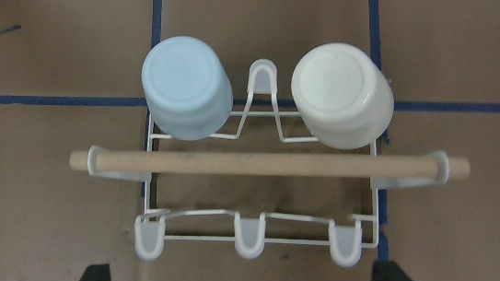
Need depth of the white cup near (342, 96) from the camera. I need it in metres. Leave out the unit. 0.295
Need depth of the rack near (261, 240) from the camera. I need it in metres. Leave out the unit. 0.279
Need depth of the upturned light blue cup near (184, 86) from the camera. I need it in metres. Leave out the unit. 0.303
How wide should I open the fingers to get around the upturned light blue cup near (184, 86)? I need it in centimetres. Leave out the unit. 6.1
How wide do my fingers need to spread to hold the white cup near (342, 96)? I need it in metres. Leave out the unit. 0.063
